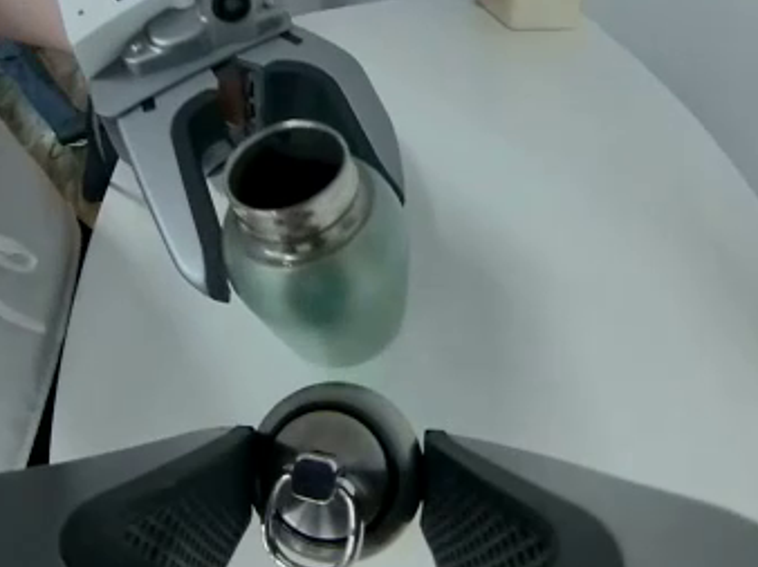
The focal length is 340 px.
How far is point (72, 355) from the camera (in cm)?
21.5
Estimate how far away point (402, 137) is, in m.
0.272
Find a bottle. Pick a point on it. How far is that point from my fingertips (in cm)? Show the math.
Where the fingertips would meet: at (325, 425), depth ≈ 10.7 cm
Bottle: at (312, 238), depth ≈ 10.1 cm
Forward = object depth − fingertip depth = 10.1 − 10.7 = -0.6 cm
Right of the fingertips ≈ -0.3 cm
Down from the fingertips ≈ -6.1 cm
Distance = √(forward² + right² + down²) = √((-0.6)² + (-0.3)² + (-6.1)²) = 6.1 cm
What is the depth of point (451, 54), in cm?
32.6
